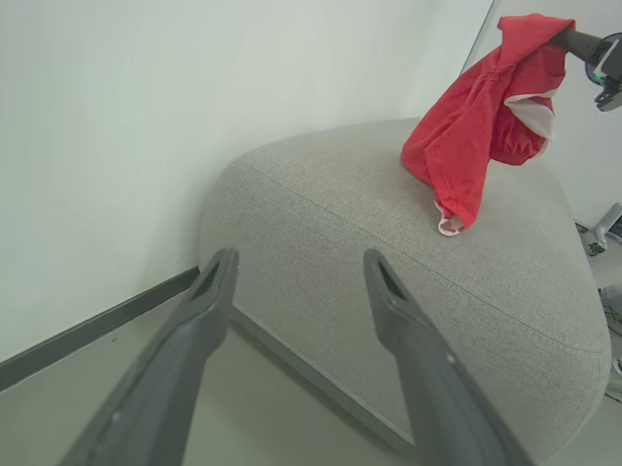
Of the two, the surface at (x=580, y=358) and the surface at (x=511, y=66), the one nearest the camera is the surface at (x=580, y=358).
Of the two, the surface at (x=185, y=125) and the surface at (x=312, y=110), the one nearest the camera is the surface at (x=185, y=125).
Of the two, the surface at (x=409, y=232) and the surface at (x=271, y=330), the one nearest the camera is the surface at (x=409, y=232).
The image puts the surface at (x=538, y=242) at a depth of 424 millimetres.
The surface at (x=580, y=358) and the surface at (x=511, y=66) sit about 331 millimetres from each other.
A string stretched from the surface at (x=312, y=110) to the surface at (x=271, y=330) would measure 465 millimetres.
